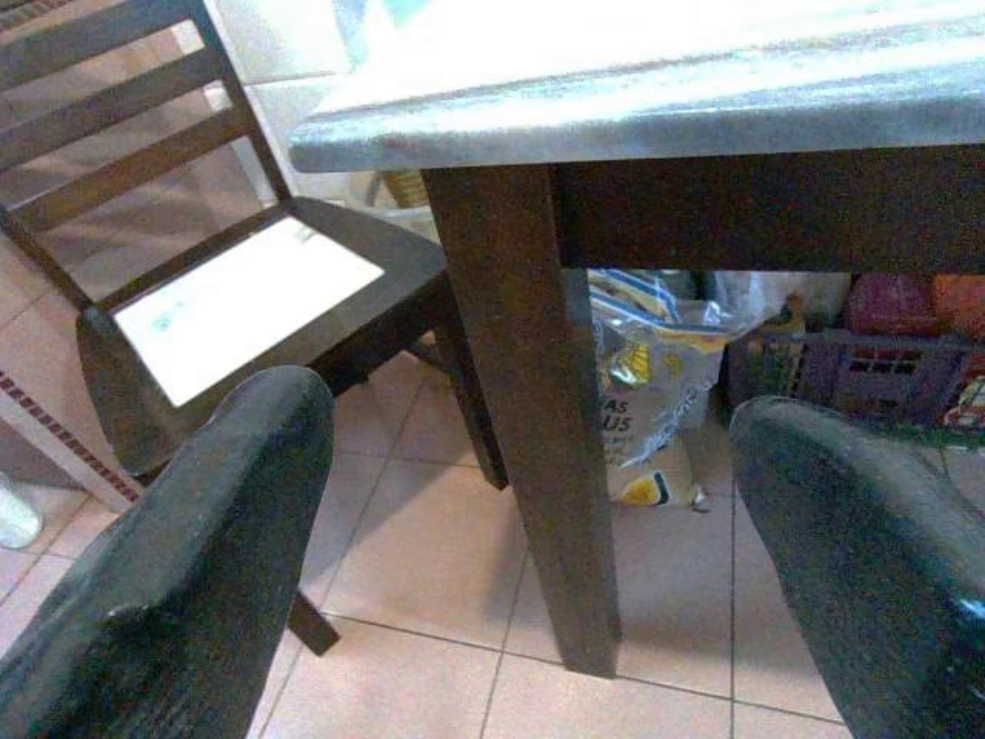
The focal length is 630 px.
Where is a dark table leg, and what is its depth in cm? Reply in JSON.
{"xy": [520, 304], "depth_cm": 34.6}
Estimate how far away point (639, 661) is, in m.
0.781
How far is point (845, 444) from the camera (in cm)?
7.7
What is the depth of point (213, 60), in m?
0.829
